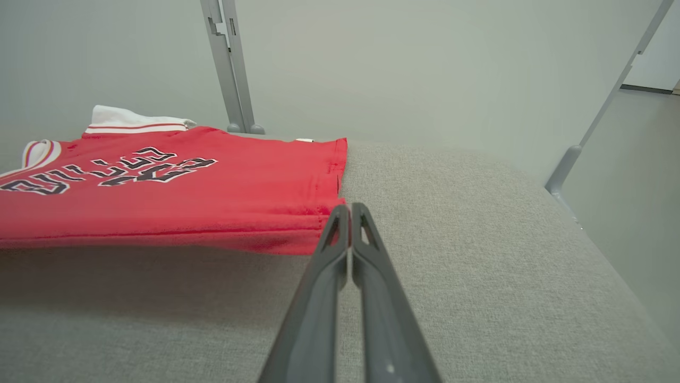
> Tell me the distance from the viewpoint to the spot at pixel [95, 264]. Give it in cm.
21.7
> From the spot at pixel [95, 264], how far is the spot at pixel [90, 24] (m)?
0.748
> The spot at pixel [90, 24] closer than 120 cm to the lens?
yes
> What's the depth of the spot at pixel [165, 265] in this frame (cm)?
21.8
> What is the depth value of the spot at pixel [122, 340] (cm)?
17.6
